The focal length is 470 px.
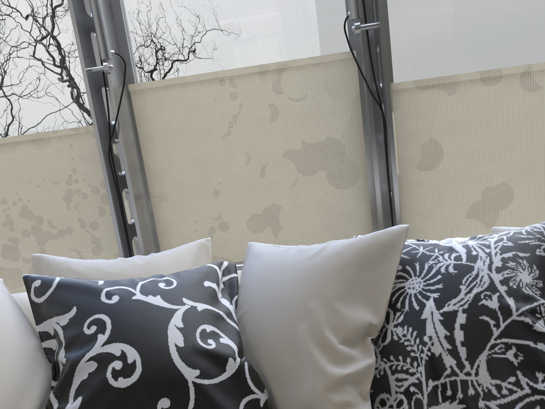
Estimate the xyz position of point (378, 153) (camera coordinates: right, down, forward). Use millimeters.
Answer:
(599, -287, 2662)

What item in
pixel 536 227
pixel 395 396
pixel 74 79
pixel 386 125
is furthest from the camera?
pixel 74 79

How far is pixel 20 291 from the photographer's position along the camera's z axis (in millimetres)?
3102

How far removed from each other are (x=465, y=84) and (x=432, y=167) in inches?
18.2

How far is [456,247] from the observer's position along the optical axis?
1.22m

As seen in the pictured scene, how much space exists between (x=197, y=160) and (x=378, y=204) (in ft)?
3.49

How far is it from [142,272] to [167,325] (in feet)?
1.38

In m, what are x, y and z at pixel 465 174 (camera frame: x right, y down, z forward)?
(1.06, -0.16, 2.59)

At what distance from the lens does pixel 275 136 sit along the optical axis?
267cm

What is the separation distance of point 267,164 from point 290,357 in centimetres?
169

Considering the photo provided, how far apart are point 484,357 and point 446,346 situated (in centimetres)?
8

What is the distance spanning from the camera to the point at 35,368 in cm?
105

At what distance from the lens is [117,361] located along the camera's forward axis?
3.33 feet

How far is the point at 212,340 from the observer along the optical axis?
3.73 feet

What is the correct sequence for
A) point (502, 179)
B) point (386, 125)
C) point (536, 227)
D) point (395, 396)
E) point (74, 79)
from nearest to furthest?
point (395, 396), point (536, 227), point (386, 125), point (502, 179), point (74, 79)

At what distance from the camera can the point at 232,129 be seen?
2.69 m

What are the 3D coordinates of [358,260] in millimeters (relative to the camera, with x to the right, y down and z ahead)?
(224, 146, 1228)

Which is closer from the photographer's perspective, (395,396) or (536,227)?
(395,396)

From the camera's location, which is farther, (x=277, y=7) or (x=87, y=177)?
(x=87, y=177)

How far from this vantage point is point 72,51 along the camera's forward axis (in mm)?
2782

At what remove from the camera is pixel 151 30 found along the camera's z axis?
270 cm

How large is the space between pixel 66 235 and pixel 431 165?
224 cm

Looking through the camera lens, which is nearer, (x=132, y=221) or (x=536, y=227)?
(x=536, y=227)
